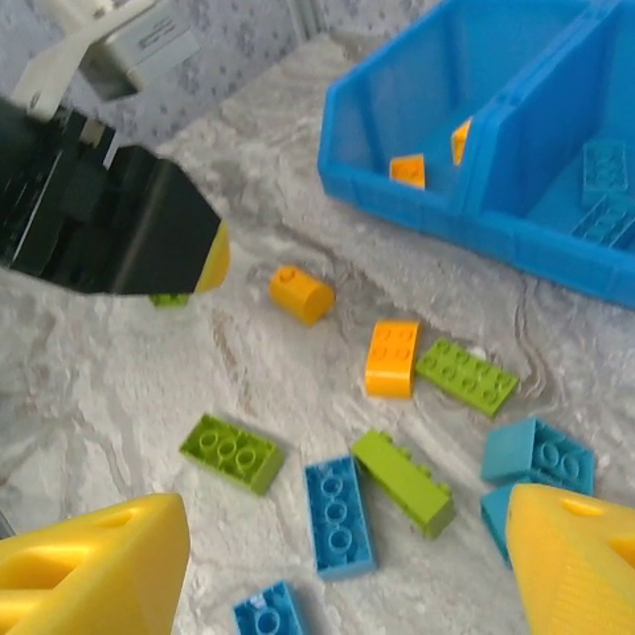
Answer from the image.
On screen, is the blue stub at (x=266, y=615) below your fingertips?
Yes.

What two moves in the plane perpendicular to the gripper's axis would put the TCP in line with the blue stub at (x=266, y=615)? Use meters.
Left 0.040 m and down 0.186 m.

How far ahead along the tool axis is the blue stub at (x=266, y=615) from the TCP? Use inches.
Approximately 4.3 in.

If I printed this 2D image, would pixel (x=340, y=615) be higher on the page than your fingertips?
No.

